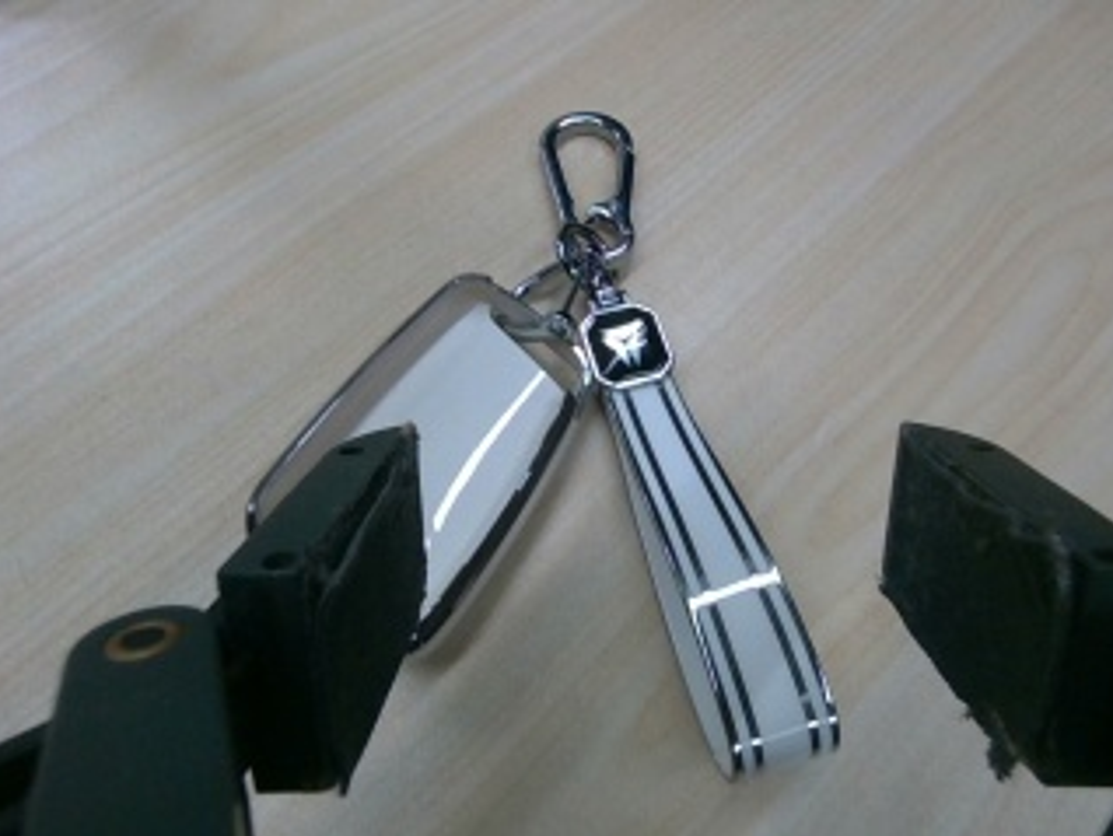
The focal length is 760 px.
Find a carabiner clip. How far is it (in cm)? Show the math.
Location: (607, 225)
Endpoints: (551, 192), (631, 192)
Apparent size = 631 - 551 = 80 px
Actual size ≈ 1.8 cm
Depth = focal length · actual size / apparent size = 760 · 1.8 / 80 = 17.1 cm
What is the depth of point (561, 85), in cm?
19.0
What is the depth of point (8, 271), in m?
0.158
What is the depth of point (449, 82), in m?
0.188
